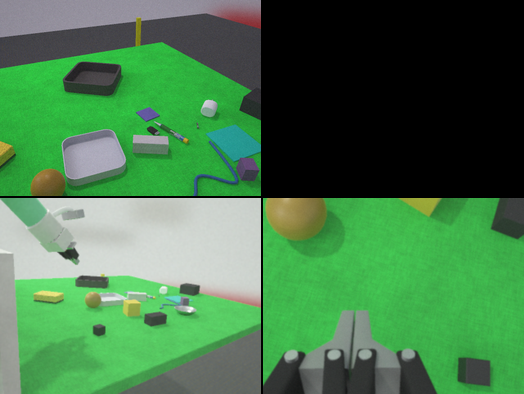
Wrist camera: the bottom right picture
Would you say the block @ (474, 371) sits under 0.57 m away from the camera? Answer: yep
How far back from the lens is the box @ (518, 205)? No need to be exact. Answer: ~34 cm
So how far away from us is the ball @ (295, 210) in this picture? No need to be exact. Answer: ~27 cm
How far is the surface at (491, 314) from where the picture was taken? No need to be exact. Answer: ~34 cm
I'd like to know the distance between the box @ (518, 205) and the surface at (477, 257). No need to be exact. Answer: ~8 cm
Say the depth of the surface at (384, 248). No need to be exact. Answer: ~34 cm
